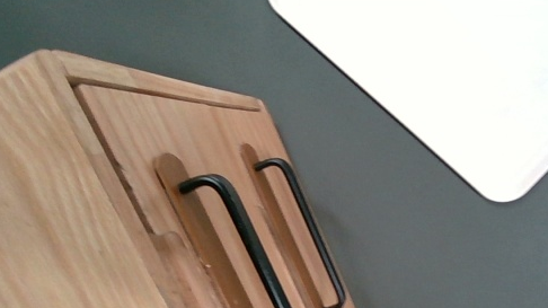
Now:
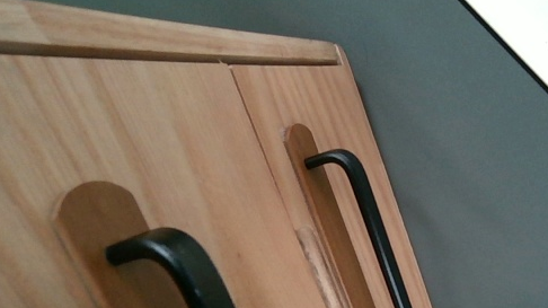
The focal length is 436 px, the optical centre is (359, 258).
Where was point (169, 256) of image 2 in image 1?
[216, 182]
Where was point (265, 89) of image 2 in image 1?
[226, 122]
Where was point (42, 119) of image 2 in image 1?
[143, 121]
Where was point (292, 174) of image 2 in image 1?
[247, 173]
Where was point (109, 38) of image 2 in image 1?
[157, 86]
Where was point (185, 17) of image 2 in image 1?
hidden
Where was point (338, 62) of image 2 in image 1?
[262, 110]
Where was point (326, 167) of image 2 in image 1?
[266, 170]
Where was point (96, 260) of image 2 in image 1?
[175, 190]
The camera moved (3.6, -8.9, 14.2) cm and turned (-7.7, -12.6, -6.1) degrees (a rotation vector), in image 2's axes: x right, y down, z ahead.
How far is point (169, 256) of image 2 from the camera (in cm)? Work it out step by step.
Same point in image 1: (216, 182)
Lens distortion: small
Without the rotation = (216, 182) rotated by (7.7, 12.6, 6.1) degrees = (325, 115)
Parallax in x = 325 − 169 = 156 px
Pixels from centre = 325 − 359 = -34 px
Depth = (focal length × move right − pixels from centre × move ahead) / parallax = (436 × 3.6 − (-34) × 14.2) / 156 = (1569.6 − (-482.8)) / 156 = 2052.4 / 156 = 13.2 cm
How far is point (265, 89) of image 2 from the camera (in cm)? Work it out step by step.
Same point in image 1: (226, 122)
Lens distortion: small
Without the rotation = (226, 122) rotated by (7.7, 12.6, 6.1) degrees = (340, 52)
Parallax in x = 340 − 265 = 75 px
Pixels from centre = 340 − 359 = -19 px
Depth = (focal length × move right − pixels from centre × move ahead) / parallax = (436 × 3.6 − (-19) × 14.2) / 75 = (1569.6 − (-269.8)) / 75 = 1839.4 / 75 = 24.5 cm
